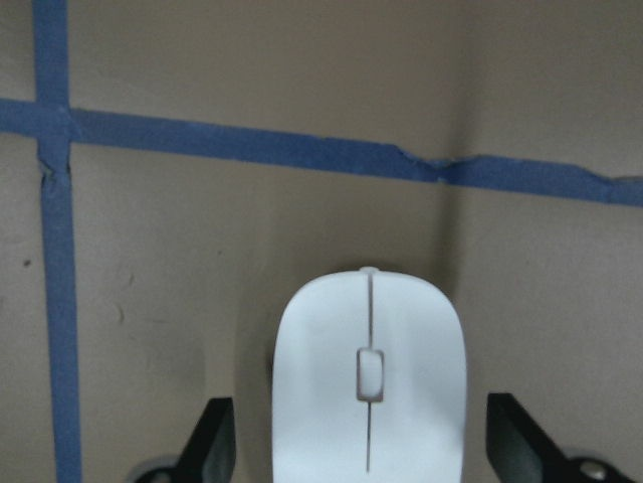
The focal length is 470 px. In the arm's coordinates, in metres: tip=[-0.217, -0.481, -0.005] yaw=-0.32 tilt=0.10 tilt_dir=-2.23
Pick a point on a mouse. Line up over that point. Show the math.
Mouse: pixel (369, 364)
Going straight down, the gripper lands at: (357, 409)
Gap right in the picture ≈ 0.003 m
Gap up in the picture ≈ 0.027 m
Picture right, in the arm's axes = (cos(yaw), sin(yaw)) = (cos(-0.32), sin(-0.32)) = (0.949, -0.315)
Picture up, in the arm's axes = (-sin(yaw), cos(yaw)) = (0.315, 0.949)
Move = gap right * picture right + gap up * picture up = 0.003 * (0.949, -0.315) + 0.027 * (0.315, 0.949) = (0.011, 0.025) m
New position = tip + move = (-0.217, -0.481) + (0.011, 0.025) = (-0.206, -0.456) m
Length of the move = sqrt(0.011^2 + 0.025^2) = 0.027 m
Lined up to begin with (within 0.02 m)? 0.027 >= 0.02, so no
